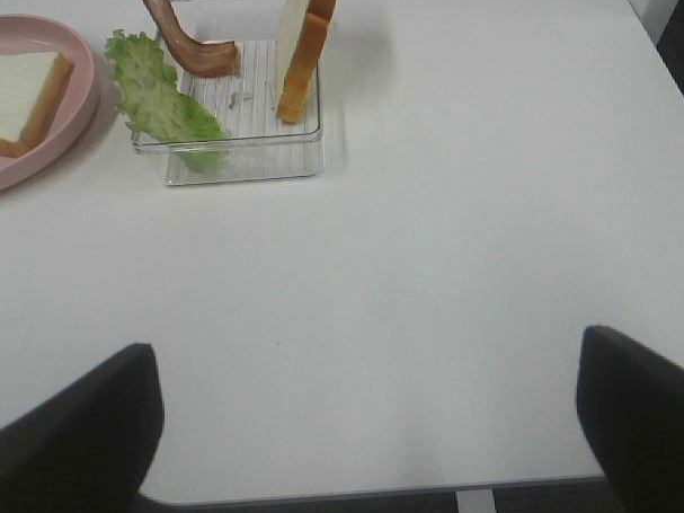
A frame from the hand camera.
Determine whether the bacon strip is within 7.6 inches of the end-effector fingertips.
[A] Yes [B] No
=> B
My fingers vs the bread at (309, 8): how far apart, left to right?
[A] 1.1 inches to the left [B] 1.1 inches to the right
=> A
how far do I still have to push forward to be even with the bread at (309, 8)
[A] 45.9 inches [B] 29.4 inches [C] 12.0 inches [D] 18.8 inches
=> C
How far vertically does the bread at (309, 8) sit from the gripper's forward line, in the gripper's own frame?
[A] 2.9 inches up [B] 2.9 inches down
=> A
